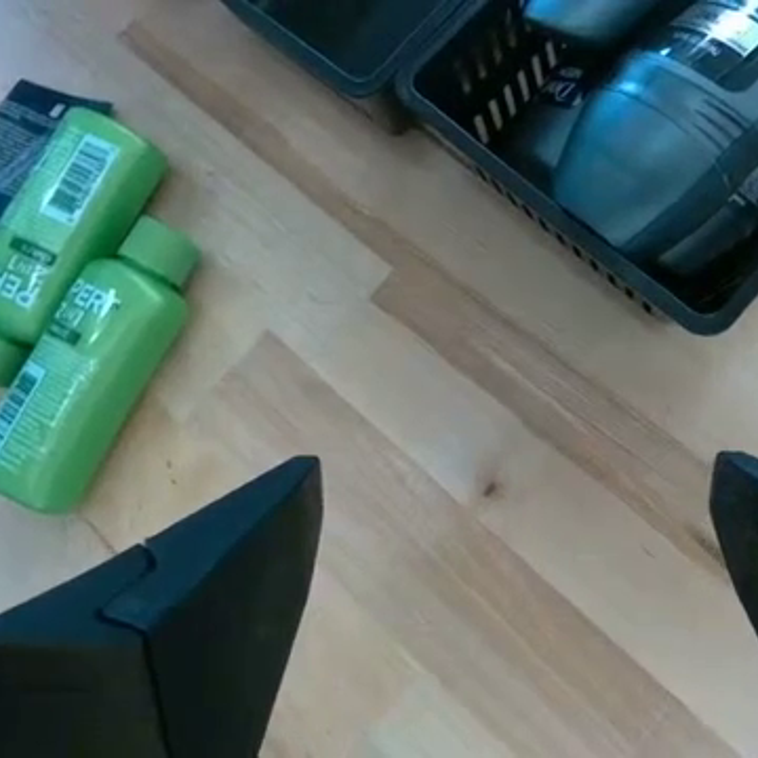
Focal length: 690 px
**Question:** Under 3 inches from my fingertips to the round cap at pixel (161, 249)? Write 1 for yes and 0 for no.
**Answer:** 0

